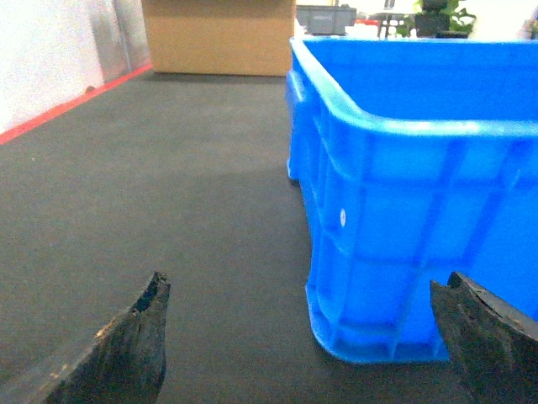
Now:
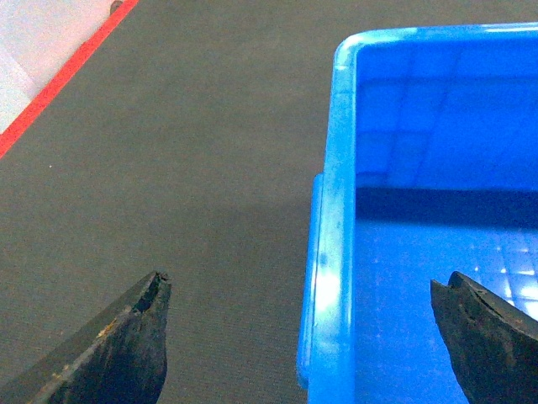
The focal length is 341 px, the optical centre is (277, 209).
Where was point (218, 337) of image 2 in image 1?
[205, 233]
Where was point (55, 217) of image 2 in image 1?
[41, 184]
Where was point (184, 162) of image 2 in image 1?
[162, 156]
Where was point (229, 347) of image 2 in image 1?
[215, 236]
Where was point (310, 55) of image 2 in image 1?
[256, 113]
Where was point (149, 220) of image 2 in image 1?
[134, 182]
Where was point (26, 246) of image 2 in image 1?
[10, 199]
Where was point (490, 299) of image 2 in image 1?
on the gripper
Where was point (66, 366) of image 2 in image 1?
on the gripper
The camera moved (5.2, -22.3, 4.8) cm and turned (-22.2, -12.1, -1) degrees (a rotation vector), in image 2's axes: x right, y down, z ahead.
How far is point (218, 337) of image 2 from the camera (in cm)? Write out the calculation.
Match in image 1: (205, 233)
Lens distortion: small
With the camera's turn undone = (205, 233) rotated by (22.2, 12.1, 1) degrees = (278, 97)
Disparity in y = 97 − 337 = -240 px
Pixels from centre = 97 − 209 = -112 px
Depth = (focal length × move down − pixels from centre × move ahead) / disparity = (341 × (-22.3) − (-112) × 4.8) / (-240) = (-7604.3 − (-537.6)) / (-240) = -7066.7 / (-240) = 29.4 cm
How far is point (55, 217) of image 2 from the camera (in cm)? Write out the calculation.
Match in image 1: (41, 184)
Lens distortion: small
With the camera's turn undone = (41, 184) rotated by (22.2, 12.1, 1) degrees = (119, 48)
Disparity in y = 48 − 217 = -169 px
Pixels from centre = 48 − 209 = -161 px
Depth = (focal length × move down − pixels from centre × move ahead) / disparity = (341 × (-22.3) − (-161) × 4.8) / (-169) = (-7604.3 − (-772.8)) / (-169) = -6831.5 / (-169) = 40.4 cm
